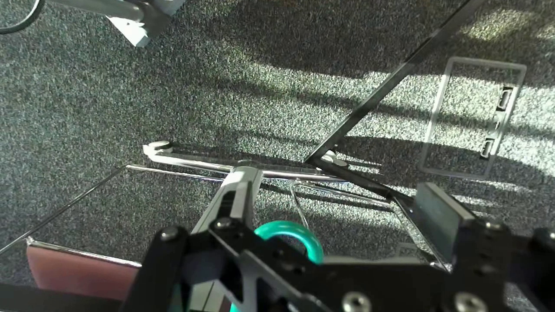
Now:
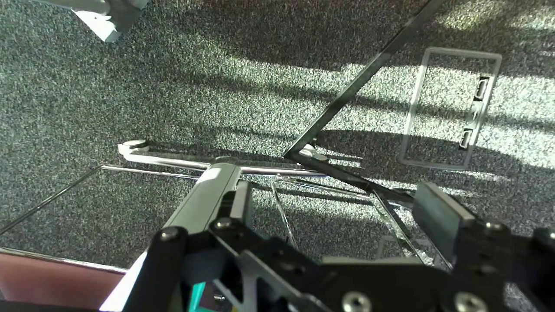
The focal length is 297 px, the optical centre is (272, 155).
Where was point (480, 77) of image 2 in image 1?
[504, 87]
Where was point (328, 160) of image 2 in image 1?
[348, 166]
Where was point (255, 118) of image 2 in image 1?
[276, 123]
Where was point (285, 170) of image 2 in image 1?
[306, 175]
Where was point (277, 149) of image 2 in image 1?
[297, 154]
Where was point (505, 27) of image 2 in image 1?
[531, 38]
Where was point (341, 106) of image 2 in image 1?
[364, 114]
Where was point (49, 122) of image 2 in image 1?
[78, 122]
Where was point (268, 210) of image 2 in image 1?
[285, 213]
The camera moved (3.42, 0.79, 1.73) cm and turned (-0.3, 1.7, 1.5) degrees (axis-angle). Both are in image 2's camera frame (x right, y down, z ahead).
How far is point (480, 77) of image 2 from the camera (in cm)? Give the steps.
Match in image 1: (504, 87)
Lens distortion: small
Without the rotation = (504, 87) rotated by (0.3, -1.7, -1.5) degrees = (489, 81)
Parallax in x = 489 - 480 = 9 px, too small to triangulate
Depth ≈ 82.9 cm
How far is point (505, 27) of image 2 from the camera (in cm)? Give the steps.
Match in image 1: (531, 38)
Lens distortion: small
Without the rotation = (531, 38) rotated by (0.3, -1.7, -1.5) degrees = (513, 33)
Parallax in x = 513 - 505 = 8 px, too small to triangulate
Depth ≈ 78.8 cm
